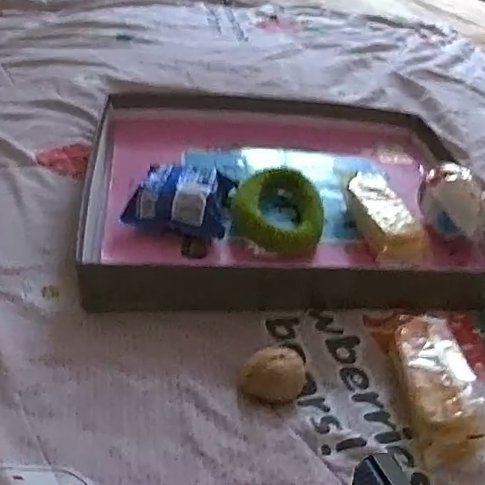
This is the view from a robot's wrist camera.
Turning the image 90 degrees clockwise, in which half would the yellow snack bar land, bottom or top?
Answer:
Bottom
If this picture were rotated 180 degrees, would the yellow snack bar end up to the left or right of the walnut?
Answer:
Left
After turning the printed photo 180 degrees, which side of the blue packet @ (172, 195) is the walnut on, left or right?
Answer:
Left
